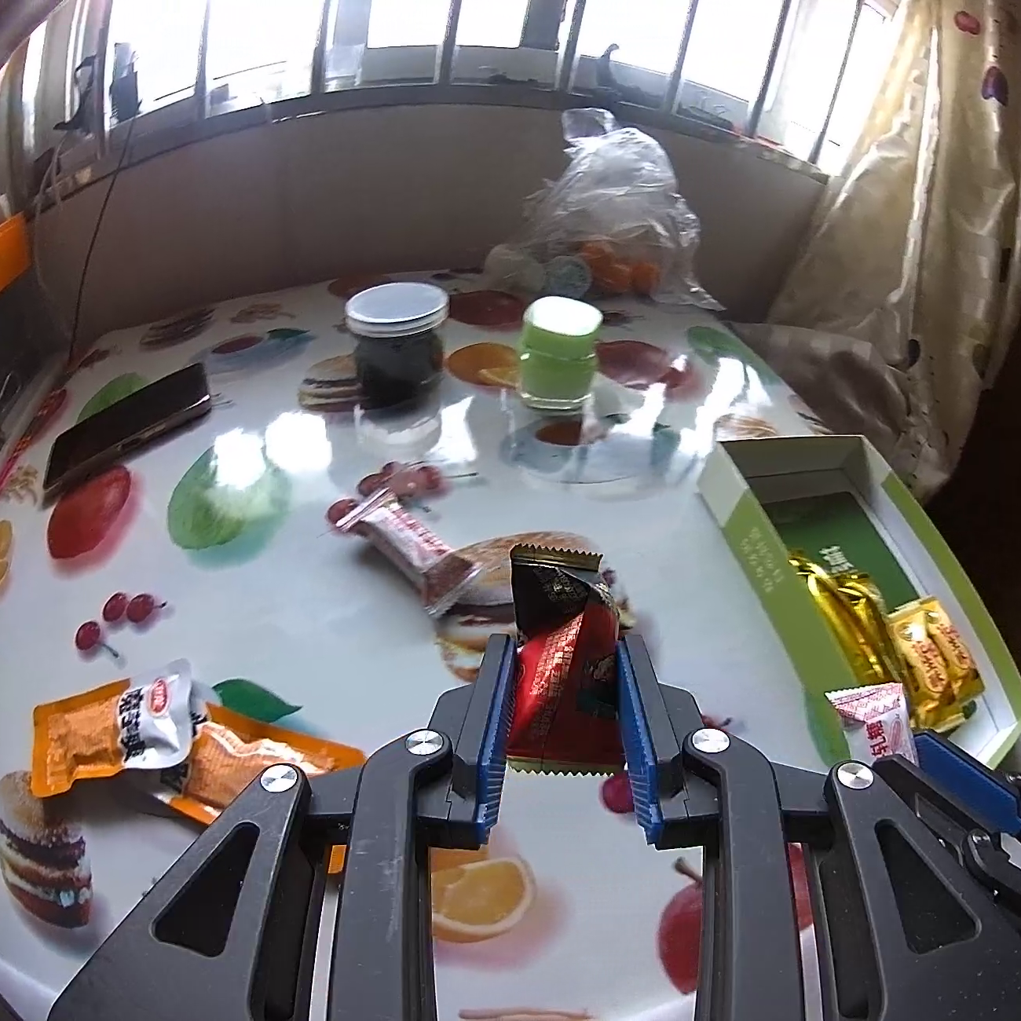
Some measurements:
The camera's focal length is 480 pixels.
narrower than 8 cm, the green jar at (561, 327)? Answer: Yep
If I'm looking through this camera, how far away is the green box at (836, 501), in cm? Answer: 30.7 cm
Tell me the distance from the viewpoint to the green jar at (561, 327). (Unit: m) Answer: 0.286 m
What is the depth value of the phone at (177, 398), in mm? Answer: 270 mm
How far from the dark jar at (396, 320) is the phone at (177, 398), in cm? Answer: 18.7 cm
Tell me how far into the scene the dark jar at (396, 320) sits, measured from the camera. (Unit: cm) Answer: 27.2 cm
